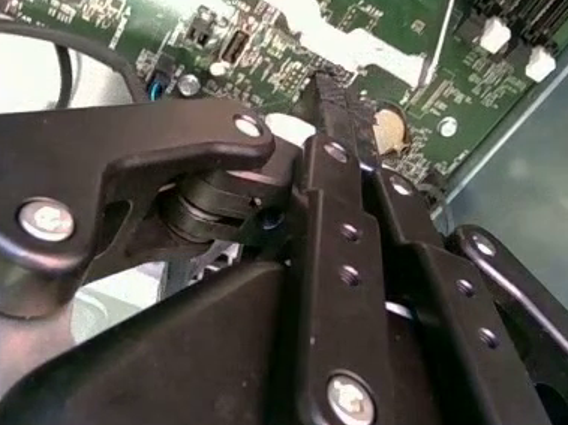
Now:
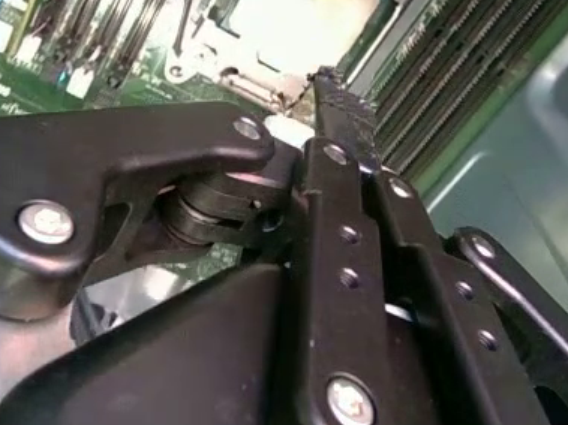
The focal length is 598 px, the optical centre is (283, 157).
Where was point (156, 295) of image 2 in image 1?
hidden
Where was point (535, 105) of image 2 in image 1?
out of view
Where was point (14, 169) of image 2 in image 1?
on the gripper
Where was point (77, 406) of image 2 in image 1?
on the gripper
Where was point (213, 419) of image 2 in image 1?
on the gripper
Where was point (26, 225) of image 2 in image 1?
on the gripper
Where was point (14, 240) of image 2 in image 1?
on the gripper
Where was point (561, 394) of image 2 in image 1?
on the gripper
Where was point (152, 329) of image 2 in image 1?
on the gripper
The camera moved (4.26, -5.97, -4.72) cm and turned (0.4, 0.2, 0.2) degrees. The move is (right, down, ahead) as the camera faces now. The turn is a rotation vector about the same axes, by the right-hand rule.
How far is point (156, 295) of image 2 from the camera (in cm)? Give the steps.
Match in image 1: hidden, so can't triangulate
Estimated depth ≈ 30.9 cm
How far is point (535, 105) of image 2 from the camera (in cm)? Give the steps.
Match in image 1: out of view, so can't triangulate
Estimated depth ≈ 22.5 cm
